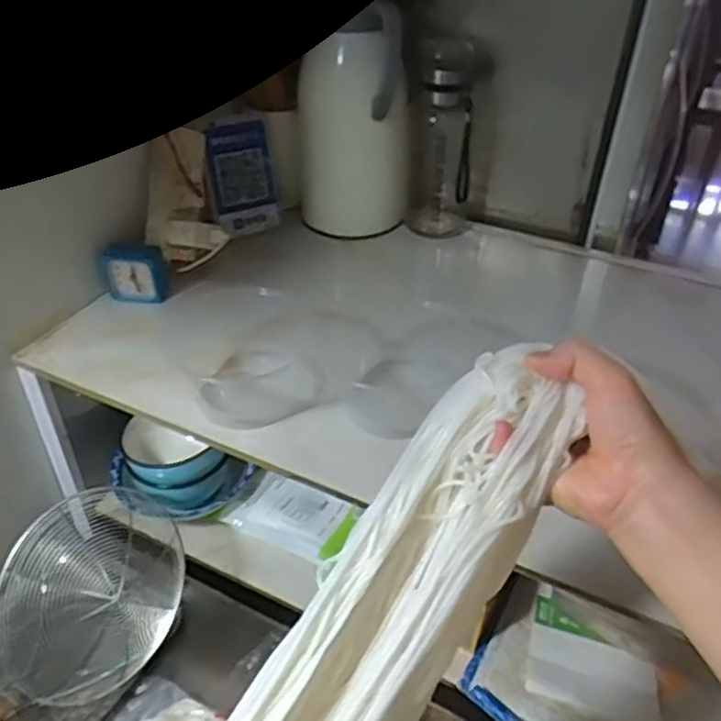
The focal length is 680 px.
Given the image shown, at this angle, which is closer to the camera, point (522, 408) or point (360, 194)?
point (522, 408)

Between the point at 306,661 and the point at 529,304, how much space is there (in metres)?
0.677

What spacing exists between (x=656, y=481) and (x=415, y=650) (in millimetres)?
153

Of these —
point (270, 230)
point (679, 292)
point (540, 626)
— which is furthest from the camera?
point (270, 230)

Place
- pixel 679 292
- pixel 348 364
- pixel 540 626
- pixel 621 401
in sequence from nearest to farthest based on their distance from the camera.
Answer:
pixel 621 401 → pixel 348 364 → pixel 540 626 → pixel 679 292

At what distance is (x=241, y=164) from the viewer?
2.766 feet

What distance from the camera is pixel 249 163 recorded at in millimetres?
848

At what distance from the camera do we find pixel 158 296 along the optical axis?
0.760 meters

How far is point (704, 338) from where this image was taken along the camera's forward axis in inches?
30.97

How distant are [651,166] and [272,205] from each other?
887 mm

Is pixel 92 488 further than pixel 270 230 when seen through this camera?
No

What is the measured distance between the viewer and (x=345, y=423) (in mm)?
622

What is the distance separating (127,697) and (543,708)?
40.0cm

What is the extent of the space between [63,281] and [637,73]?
0.686 meters

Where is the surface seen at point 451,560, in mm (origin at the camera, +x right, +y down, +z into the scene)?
(49, 107, 366)

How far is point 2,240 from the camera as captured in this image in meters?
0.755

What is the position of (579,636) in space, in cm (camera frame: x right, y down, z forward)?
(21.9, 27.6, 68.5)

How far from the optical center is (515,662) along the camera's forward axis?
2.211 ft

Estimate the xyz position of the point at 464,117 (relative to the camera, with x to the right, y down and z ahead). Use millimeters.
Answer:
(120, -281, 792)

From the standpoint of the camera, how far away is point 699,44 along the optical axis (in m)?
1.467

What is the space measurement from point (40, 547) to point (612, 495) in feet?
2.088

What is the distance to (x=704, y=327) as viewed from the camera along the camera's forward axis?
2.562 feet
